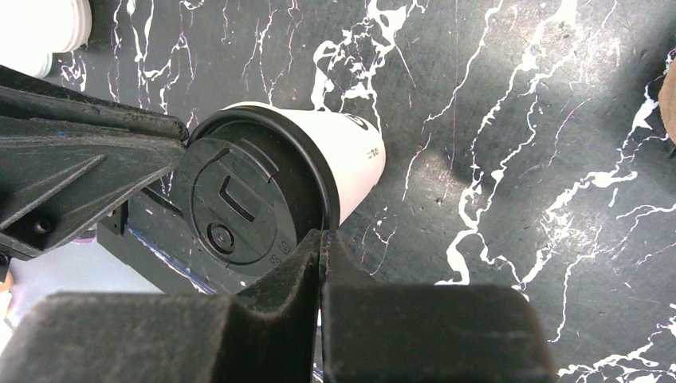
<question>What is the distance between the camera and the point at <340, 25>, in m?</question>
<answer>~0.244 m</answer>
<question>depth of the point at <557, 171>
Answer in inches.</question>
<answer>~8.2 in</answer>
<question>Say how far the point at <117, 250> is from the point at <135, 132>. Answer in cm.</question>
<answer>~37.6 cm</answer>
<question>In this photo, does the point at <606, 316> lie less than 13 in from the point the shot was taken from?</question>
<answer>yes</answer>
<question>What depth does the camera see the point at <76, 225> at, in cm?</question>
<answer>~16.1 cm</answer>
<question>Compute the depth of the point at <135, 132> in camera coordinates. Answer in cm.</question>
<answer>~16.4 cm</answer>
